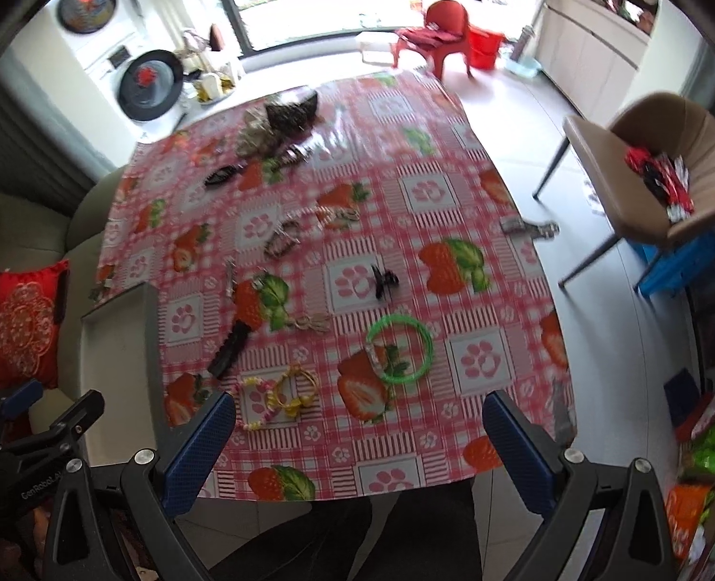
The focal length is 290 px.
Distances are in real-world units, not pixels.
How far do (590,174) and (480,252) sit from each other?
0.593 m

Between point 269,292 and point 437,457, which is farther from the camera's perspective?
point 269,292

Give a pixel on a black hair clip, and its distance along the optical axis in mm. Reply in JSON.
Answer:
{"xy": [229, 349], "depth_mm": 347}

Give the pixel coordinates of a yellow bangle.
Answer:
(297, 390)

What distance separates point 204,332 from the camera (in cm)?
36.2

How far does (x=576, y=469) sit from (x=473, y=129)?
155.3 cm

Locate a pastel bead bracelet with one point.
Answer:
(258, 405)

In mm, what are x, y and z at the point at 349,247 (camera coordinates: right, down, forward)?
(-11, -56, 381)

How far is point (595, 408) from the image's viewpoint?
0.705m

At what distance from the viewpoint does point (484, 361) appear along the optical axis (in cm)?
30.6

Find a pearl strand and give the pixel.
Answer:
(318, 218)

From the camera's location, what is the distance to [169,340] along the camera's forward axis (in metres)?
0.365

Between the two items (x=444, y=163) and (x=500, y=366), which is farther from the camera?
(x=444, y=163)

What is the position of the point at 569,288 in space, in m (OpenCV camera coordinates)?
(0.783, -0.021, 0.881)

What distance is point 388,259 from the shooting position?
367mm

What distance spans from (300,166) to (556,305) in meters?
0.933

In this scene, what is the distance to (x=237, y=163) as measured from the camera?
1.593ft

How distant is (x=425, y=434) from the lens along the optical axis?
28.3 cm

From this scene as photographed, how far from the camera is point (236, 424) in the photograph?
311 mm

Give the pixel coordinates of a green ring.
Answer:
(399, 349)

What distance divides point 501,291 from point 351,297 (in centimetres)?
18.7

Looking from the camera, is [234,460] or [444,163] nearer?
[234,460]

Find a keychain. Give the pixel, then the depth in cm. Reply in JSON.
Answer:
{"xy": [528, 228], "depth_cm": 37.1}
